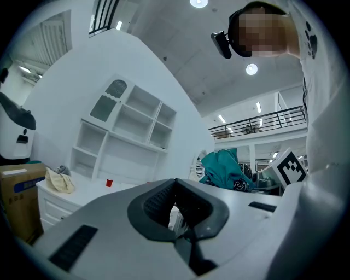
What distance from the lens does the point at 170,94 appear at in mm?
1525

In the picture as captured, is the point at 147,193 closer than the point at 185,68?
Yes

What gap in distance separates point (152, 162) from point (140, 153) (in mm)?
223

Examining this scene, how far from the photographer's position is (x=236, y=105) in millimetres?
4337

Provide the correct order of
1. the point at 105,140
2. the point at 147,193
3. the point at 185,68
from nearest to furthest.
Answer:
the point at 147,193 < the point at 105,140 < the point at 185,68

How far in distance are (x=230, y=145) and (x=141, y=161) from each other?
4166mm

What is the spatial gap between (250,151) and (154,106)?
390.4 centimetres

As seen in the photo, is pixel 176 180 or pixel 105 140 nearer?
pixel 176 180

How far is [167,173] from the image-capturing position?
4.069 ft

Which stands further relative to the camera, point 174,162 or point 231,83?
point 231,83

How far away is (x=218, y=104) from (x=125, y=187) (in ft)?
19.475

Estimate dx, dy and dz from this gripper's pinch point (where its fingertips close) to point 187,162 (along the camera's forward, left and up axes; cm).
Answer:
(145.7, -23.3, -40.4)

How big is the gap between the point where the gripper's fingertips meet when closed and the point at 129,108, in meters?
0.968

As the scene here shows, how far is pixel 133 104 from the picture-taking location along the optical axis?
42.35 inches

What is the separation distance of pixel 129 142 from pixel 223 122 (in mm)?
6526

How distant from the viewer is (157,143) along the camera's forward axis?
4.110ft

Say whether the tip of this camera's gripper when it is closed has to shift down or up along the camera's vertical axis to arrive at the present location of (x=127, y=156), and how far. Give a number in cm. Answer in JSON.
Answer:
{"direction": "down", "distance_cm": 17.1}

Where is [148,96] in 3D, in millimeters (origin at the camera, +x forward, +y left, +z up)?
(1043, 365, 593)

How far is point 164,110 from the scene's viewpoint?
4.069 feet

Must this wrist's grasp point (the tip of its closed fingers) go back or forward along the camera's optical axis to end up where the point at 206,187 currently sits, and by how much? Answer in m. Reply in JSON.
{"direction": "back", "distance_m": 0.028}

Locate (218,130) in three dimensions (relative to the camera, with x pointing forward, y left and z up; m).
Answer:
(4.491, -2.504, 0.484)

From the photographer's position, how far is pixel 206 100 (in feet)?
17.355

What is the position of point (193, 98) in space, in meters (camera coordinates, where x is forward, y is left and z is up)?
(5.344, -1.279, 2.824)

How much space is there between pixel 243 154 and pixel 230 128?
1.560 meters

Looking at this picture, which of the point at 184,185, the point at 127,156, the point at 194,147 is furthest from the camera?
the point at 194,147

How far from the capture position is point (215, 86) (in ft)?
14.095

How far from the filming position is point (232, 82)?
374.5 centimetres
